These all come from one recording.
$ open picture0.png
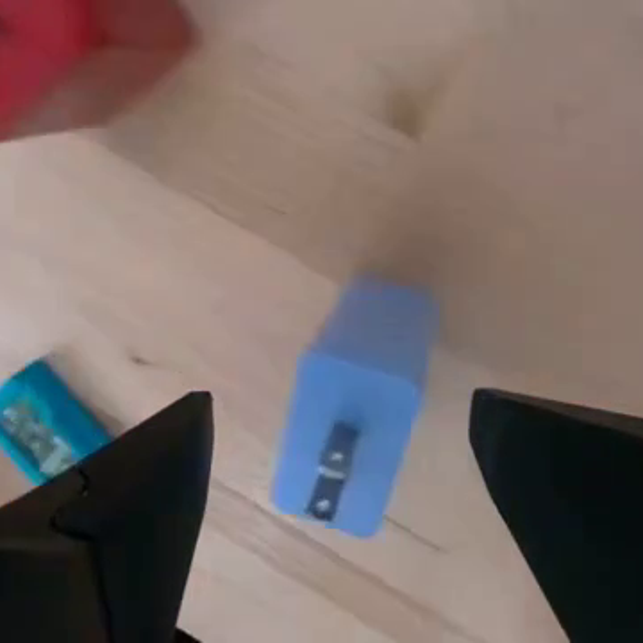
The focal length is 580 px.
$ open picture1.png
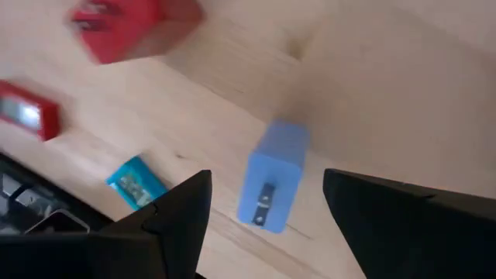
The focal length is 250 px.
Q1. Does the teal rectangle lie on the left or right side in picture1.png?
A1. left

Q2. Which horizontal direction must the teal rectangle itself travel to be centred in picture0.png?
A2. right

